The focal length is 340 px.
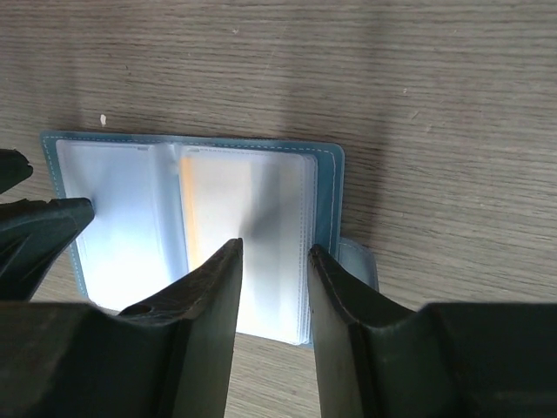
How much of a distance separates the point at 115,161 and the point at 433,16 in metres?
0.147

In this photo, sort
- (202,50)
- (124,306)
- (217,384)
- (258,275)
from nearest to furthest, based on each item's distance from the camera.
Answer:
1. (217,384)
2. (202,50)
3. (258,275)
4. (124,306)

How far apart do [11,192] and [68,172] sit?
6.1 centimetres

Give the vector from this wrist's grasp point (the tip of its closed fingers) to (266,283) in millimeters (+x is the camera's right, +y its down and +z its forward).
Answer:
(-3, 18, 13)

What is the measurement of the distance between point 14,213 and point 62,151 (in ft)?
0.180

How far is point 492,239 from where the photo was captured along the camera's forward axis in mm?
131

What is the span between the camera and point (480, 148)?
0.122 meters

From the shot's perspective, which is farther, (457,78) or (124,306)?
(124,306)

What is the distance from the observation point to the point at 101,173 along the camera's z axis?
17.0 centimetres

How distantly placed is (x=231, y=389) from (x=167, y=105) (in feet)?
0.551

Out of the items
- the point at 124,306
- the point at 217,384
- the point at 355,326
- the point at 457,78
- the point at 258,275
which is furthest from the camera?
the point at 124,306

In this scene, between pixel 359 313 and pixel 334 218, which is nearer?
pixel 359 313

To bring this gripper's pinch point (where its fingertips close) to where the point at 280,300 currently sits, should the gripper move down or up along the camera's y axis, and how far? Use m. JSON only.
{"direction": "down", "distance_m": 0.026}

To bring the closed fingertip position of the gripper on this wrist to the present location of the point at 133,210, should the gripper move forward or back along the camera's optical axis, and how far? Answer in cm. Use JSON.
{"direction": "forward", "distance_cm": 2.1}

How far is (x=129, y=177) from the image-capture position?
16.5 cm

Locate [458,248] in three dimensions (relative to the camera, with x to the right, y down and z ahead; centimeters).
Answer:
(7.2, 1.6, 13.6)

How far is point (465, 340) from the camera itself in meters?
0.033

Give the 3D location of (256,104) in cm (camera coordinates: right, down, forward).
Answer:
(-1.0, -4.3, 14.2)

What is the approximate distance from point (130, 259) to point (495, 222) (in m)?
0.172

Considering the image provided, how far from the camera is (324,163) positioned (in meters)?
0.140

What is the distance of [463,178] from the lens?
12.7cm

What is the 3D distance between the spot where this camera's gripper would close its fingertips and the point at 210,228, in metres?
0.033

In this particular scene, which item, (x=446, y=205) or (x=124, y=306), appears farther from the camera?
(x=124, y=306)

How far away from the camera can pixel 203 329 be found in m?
0.078

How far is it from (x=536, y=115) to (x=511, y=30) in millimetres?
29

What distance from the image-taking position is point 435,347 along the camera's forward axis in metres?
0.037

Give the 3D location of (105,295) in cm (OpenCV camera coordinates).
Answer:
(-10.1, 5.0, 19.6)
